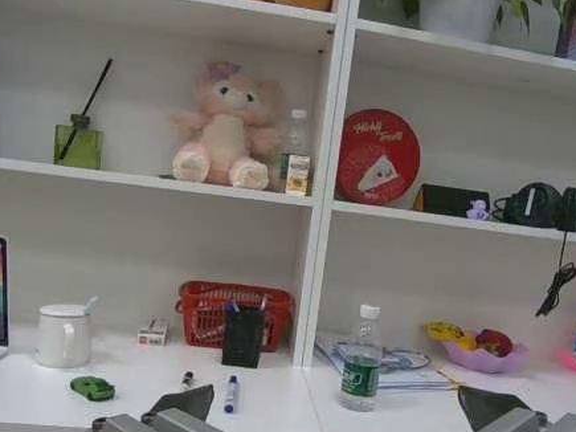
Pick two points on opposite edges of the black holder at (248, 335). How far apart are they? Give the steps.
Physical size: about 7.7 cm
Edges: (224, 333), (264, 337)
Size in the image = sqrt((264 - 224)^2 + (337 - 333)^2) = 40 px
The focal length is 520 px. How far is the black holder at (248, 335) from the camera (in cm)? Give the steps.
Depth = focal length * physical size / size in the image = 520 * 7.7 / 40 = 100.1 cm
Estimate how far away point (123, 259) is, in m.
1.228
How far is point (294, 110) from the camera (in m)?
1.099
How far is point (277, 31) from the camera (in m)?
1.053
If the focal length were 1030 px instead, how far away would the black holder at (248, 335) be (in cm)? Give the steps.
Depth = focal length * physical size / size in the image = 1030 * 7.7 / 40 = 198.3 cm
